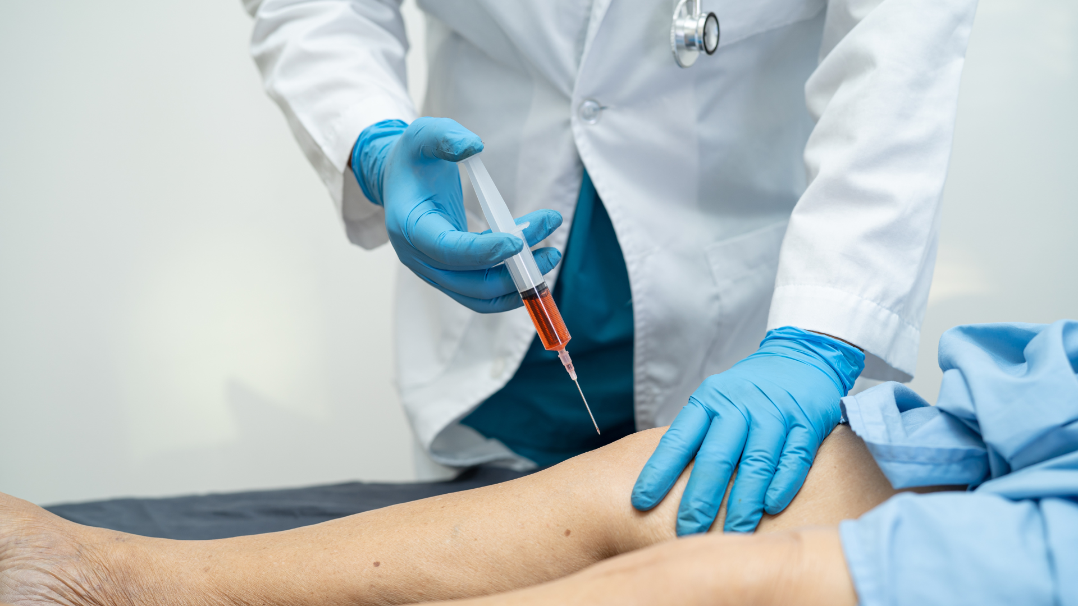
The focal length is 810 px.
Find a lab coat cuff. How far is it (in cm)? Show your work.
Position in the image: (850, 327)
Opposite edges: (775, 291), (916, 357)
Size in the image = √((916 − 775)² + (357 − 291)²) = 156 px
Actual size ≈ 10.1 cm
Distance from the camera = focal length × actual size ÷ size in the image = 810 × 10.1 ÷ 156 = 52.4 cm
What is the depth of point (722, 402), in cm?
47.1
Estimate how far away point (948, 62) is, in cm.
54.8
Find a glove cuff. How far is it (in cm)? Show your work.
Position in the image: (822, 352)
Opposite edges: (768, 330), (862, 370)
Size in the image = √((862 − 768)² + (370 − 330)²) = 102 px
Actual size ≈ 6.5 cm
Distance from the camera = focal length × actual size ÷ size in the image = 810 × 6.5 ÷ 102 = 51.6 cm
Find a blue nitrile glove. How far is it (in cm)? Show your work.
Position in the image: (752, 431)
Opposite edges: (639, 509), (844, 343)
Size in the image = √((844 − 639)² + (509 − 343)²) = 264 px
Actual size ≈ 14.8 cm
Distance from the camera = focal length × actual size ÷ size in the image = 810 × 14.8 ÷ 264 = 45.4 cm
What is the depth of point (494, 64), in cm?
71.3
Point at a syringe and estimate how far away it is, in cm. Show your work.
Position in the image: (525, 273)
Opposite edges: (471, 156), (601, 432)
Size in the image = √((601 − 471)² + (432 − 156)²) = 305 px
Actual size ≈ 19.3 cm
Distance from the camera = focal length × actual size ÷ size in the image = 810 × 19.3 ÷ 305 = 51.3 cm
